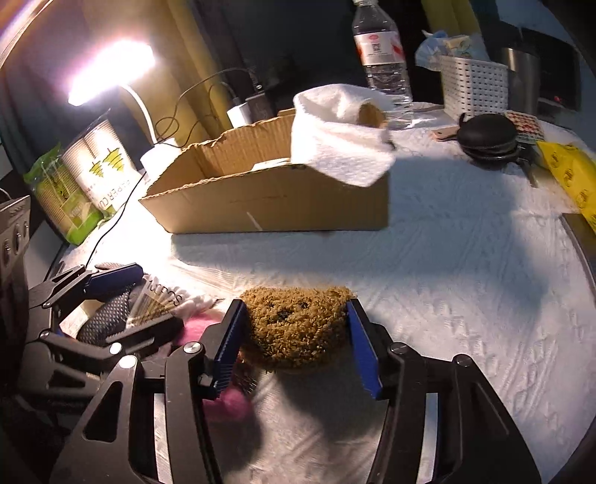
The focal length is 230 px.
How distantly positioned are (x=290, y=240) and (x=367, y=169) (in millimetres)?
100

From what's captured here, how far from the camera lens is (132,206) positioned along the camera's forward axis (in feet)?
1.320

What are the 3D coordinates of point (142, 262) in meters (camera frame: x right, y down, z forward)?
(-0.197, 0.025, 0.249)

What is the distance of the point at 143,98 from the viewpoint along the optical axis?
41.8 cm

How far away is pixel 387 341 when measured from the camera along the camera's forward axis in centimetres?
7.9

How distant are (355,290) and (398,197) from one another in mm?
101

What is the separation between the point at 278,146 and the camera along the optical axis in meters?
0.261

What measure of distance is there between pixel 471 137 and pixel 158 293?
32.8 cm

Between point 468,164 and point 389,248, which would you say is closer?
point 389,248

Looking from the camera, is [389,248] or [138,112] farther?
[138,112]

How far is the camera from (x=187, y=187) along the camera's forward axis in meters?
0.176

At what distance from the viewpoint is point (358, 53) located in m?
0.230

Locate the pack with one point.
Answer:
(75, 188)

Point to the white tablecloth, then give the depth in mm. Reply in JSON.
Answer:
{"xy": [466, 290], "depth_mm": 114}

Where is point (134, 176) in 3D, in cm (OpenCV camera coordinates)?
(-37.2, -15.5, 42.2)

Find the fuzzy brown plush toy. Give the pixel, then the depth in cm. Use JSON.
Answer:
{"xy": [296, 328], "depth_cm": 10.1}

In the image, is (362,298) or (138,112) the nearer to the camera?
(362,298)

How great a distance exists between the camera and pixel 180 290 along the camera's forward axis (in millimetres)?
142

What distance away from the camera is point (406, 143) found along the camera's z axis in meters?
0.251

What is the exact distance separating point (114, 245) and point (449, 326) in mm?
458
